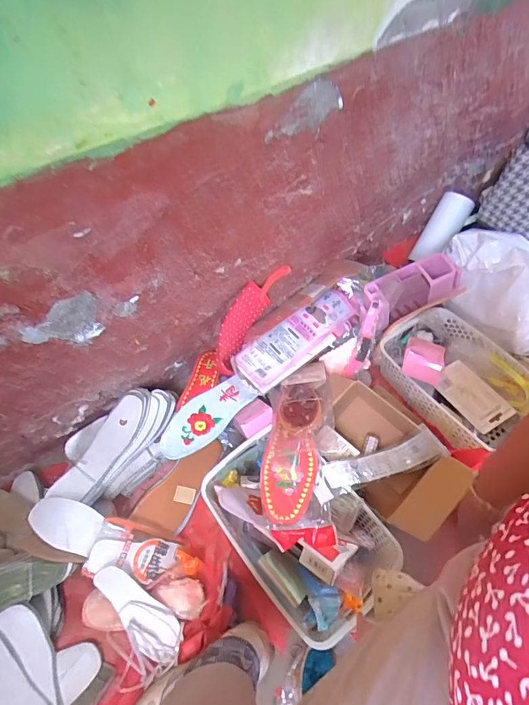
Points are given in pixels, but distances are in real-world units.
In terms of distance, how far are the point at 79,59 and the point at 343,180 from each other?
18.95 inches

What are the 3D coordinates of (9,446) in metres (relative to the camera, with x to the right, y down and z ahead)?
(-0.461, 0.169, 0.702)

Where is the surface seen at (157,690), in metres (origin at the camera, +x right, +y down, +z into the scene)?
(-0.149, 0.469, 0.540)

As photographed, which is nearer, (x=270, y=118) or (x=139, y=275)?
(x=270, y=118)

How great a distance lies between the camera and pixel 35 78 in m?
0.37

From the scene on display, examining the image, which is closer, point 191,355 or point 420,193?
point 191,355

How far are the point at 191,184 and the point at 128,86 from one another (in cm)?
14.3

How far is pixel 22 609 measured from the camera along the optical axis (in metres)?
0.59

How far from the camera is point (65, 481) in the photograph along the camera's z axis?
673mm

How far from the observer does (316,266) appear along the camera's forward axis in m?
0.87

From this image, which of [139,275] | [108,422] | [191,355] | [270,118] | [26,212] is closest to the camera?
[26,212]

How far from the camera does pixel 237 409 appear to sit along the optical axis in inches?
29.50

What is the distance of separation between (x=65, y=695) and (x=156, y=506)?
0.28m

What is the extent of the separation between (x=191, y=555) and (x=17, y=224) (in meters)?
0.56

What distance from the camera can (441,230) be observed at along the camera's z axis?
3.232 feet

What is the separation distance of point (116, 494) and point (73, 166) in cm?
54.3

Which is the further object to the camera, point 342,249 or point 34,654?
point 342,249

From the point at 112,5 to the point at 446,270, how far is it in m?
0.70

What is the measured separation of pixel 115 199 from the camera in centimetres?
50.1

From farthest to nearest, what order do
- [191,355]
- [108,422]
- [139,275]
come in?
[191,355] > [108,422] > [139,275]

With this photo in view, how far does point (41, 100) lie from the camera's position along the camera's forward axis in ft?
1.27

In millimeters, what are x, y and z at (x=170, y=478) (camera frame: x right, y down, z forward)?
(-171, 229, 707)

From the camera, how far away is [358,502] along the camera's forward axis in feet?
2.02
